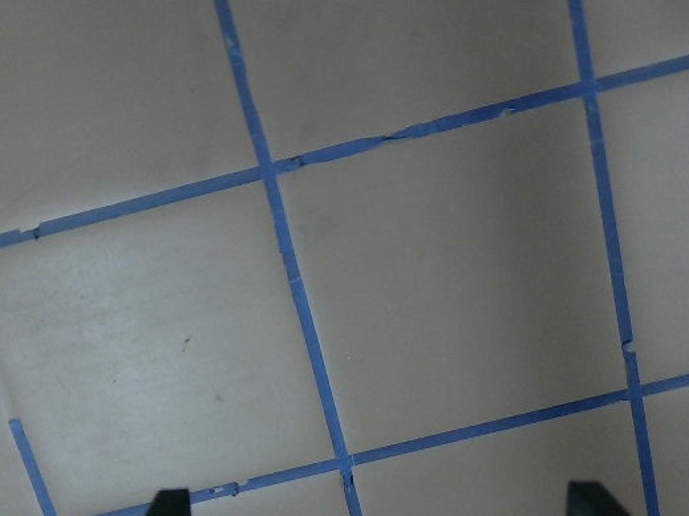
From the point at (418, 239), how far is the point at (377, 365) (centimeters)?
10.5 centimeters
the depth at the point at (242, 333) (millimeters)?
478 millimeters
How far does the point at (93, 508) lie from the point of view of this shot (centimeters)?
50.0 centimeters
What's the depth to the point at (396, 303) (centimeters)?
47.8 centimeters
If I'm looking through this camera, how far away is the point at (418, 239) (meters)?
0.470 meters
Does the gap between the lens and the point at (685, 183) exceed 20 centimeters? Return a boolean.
true
